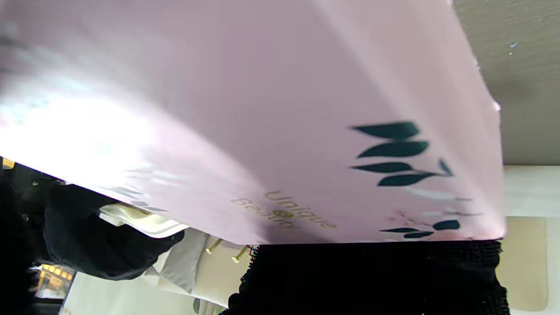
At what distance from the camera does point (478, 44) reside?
0.230 m

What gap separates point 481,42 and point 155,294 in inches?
29.61

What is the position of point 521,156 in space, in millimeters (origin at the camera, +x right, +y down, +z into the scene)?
(303, -1, 395)

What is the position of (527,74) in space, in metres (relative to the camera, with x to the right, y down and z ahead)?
(0.190, -0.064, 0.245)

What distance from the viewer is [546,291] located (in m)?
0.348

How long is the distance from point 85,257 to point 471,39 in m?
0.331

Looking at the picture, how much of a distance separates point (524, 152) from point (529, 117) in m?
0.102

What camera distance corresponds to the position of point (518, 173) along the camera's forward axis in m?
0.404

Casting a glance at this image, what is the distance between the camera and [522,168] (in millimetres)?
406

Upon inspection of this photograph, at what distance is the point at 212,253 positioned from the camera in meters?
0.638

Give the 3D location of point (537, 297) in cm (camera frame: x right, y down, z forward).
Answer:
(29.5, 16.0, 35.0)

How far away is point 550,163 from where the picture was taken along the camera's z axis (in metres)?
0.388

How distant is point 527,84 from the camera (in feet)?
0.840

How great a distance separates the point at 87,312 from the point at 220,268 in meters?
0.456

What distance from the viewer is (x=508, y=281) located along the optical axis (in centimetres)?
36.9

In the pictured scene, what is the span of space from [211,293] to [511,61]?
23.06 inches

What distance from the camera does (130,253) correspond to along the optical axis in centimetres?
26.2

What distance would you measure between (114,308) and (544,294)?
0.842m
